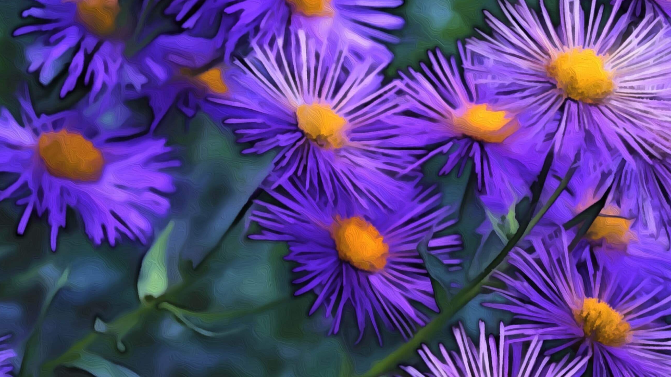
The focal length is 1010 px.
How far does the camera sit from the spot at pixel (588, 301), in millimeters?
181mm
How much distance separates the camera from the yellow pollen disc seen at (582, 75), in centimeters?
17.3cm
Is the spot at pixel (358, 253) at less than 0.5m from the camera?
Yes
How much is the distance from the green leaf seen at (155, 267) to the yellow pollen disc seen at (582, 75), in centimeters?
9.2cm
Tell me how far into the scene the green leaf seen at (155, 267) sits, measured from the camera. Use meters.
0.198m
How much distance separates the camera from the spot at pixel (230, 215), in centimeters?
21.3cm
